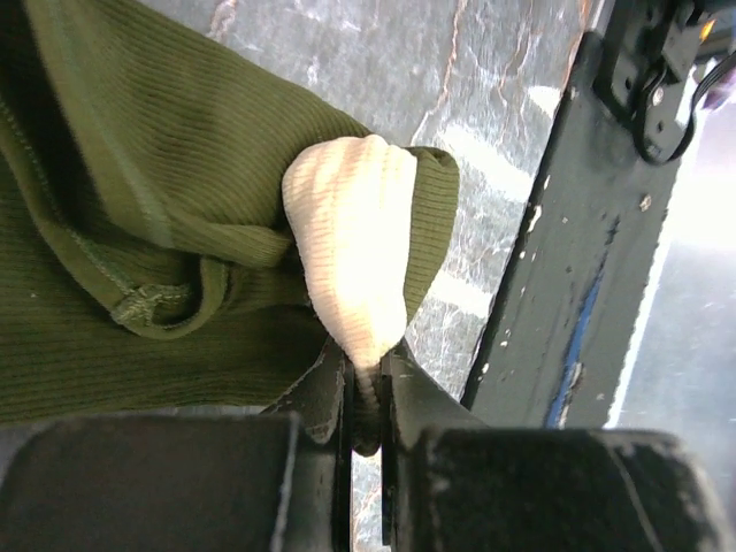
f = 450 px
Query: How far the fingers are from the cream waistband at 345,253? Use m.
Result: about 0.048 metres
